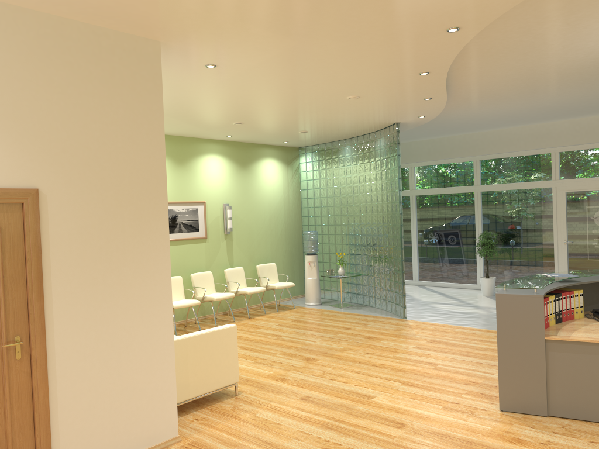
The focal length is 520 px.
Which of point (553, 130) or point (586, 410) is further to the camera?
point (553, 130)

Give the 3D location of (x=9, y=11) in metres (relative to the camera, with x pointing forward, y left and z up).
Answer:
(3.45, 1.93, 1.42)

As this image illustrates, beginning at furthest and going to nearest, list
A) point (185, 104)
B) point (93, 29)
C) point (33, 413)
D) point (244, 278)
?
point (244, 278) → point (185, 104) → point (93, 29) → point (33, 413)

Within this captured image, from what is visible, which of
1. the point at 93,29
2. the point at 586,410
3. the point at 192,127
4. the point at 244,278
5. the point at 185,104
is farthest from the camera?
the point at 244,278

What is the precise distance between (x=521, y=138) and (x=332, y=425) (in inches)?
330

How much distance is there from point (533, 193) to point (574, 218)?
0.94 metres

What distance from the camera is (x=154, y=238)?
4.23 metres

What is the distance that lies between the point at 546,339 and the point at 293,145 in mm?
7511

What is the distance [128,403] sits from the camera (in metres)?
4.04

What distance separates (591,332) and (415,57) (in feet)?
9.88

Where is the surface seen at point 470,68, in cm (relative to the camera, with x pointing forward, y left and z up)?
(608, -201, 184)

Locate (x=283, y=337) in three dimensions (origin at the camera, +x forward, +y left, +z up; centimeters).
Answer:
(789, 24, -172)

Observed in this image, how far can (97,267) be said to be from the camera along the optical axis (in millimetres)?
3874

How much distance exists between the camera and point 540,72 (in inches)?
252

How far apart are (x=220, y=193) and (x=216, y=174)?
1.23 ft

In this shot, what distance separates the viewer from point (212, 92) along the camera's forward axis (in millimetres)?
6118

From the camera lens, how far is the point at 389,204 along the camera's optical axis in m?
9.29

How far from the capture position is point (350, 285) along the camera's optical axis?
34.9 feet

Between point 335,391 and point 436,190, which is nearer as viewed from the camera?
point 335,391

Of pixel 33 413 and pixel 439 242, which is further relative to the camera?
pixel 439 242

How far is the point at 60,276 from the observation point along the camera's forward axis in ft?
12.0

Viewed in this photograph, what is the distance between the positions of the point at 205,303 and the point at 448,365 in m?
4.96

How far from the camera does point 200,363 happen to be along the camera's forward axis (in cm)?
507
